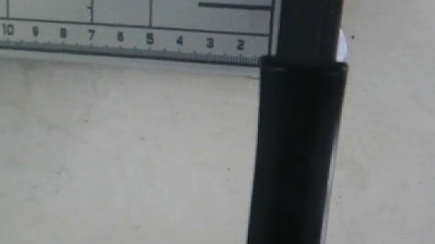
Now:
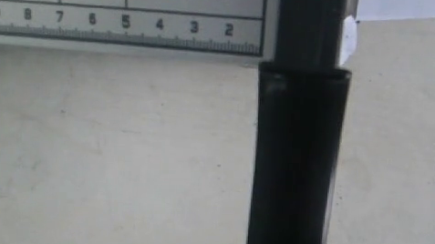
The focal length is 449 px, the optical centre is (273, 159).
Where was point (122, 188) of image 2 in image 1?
[140, 191]
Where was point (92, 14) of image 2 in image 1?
[120, 32]
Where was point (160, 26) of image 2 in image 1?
[180, 43]
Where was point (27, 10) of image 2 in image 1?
[63, 29]
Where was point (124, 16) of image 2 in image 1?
[148, 34]
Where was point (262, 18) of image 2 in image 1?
[269, 34]
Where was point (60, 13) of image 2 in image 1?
[92, 31]
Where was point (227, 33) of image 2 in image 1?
[239, 47]
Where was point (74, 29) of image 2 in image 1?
[104, 46]
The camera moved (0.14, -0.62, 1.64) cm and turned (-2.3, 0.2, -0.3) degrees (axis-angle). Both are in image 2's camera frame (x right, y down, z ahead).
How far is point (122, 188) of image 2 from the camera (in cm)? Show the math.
In image 1: (140, 191)
Lens distortion: small
Without the rotation = (140, 191) rotated by (2.3, -0.2, 0.3) degrees = (138, 172)
Parallax in x = 138 - 122 = 16 px
Pixels from centre = 138 - 273 = -135 px
Depth = (focal length * move right - pixels from centre * move ahead) / parallax = (449 * 0.14 - (-135) * 1.64) / 16 = (62.86 - (-221.4)) / 16 = 284.26 / 16 = 17.8 cm
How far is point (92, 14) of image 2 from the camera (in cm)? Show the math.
In image 1: (120, 32)
Lens distortion: small
Without the rotation = (120, 32) rotated by (2.3, -0.2, 0.3) degrees = (117, 11)
Parallax in x = 117 - 92 = 25 px
Pixels from centre = 117 - 273 = -156 px
Depth = (focal length * move right - pixels from centre * move ahead) / parallax = (449 * 0.14 - (-156) * 1.64) / 25 = (62.86 - (-255.84)) / 25 = 318.7 / 25 = 12.7 cm
